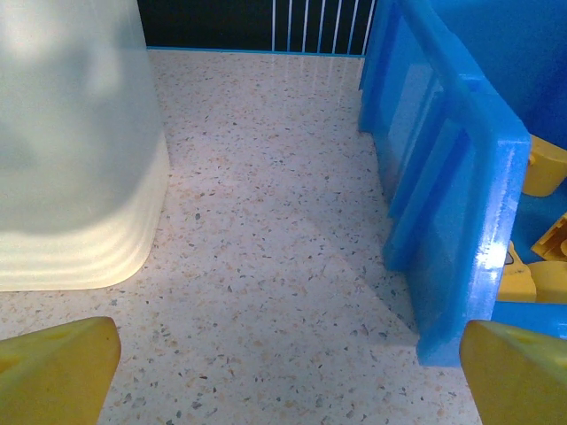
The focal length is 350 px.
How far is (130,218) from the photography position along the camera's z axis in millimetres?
173

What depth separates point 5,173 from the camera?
121 mm

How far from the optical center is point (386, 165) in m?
0.233

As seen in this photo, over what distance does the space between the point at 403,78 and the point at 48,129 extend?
0.573 ft

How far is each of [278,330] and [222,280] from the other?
4.2 cm

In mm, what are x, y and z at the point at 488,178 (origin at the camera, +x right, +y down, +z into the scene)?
(62, -10, 103)

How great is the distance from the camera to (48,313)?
0.173 meters

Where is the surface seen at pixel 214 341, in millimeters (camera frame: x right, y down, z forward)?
(-33, 63, 168)

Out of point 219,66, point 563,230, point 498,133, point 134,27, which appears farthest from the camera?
point 219,66

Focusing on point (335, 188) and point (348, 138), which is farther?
point (348, 138)

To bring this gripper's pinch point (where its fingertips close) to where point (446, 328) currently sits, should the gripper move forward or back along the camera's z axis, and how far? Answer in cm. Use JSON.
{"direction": "forward", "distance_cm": 2.9}

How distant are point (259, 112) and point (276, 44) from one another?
6.33 inches

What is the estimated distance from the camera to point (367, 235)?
0.216 metres

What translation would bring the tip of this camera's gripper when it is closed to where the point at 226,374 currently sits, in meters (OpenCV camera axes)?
(-0.028, 0.040, 0.065)

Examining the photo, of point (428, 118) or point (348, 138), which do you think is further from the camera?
point (348, 138)

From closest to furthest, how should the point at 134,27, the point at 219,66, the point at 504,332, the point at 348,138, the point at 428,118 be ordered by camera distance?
the point at 504,332
the point at 428,118
the point at 134,27
the point at 348,138
the point at 219,66

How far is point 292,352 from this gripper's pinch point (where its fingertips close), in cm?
8.0

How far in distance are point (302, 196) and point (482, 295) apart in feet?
0.460

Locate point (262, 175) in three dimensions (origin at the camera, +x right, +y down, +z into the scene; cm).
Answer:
(-1.5, -2.6, 25.0)

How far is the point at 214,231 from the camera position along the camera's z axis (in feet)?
0.699

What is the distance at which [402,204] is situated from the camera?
17.6 cm

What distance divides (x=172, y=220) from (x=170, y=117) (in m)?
0.118

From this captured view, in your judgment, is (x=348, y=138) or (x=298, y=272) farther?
(x=348, y=138)

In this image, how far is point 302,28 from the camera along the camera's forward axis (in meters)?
0.404

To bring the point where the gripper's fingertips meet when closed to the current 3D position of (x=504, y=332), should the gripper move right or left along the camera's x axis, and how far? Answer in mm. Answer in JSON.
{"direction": "right", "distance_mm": 50}

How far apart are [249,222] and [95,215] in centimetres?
9.2

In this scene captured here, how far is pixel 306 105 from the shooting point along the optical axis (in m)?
0.316
